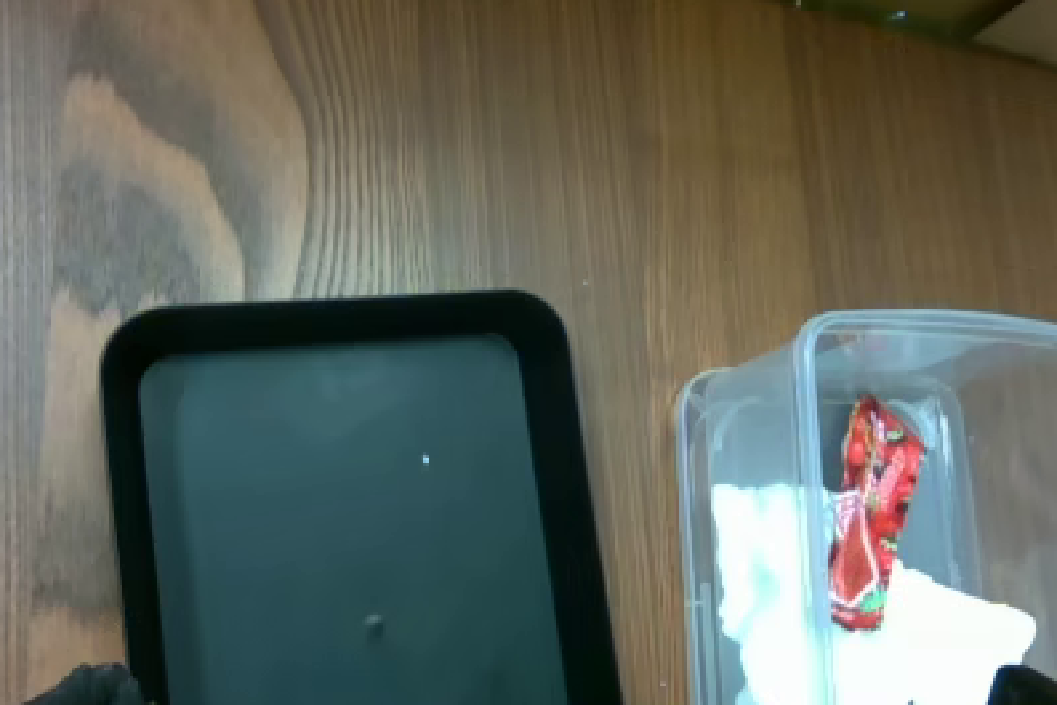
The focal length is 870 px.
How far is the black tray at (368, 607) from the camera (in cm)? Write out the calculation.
Real span ≈ 19.9 cm
Edge pixels: (125, 622), (599, 574)
Apparent span = √((599 - 125)² + (622 - 574)²) = 476 px
Distance = focal length × real span / apparent span = 870 × 19.9 / 476 = 36.4 cm
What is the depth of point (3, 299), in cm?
33.9
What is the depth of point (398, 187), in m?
0.41
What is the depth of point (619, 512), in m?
0.42
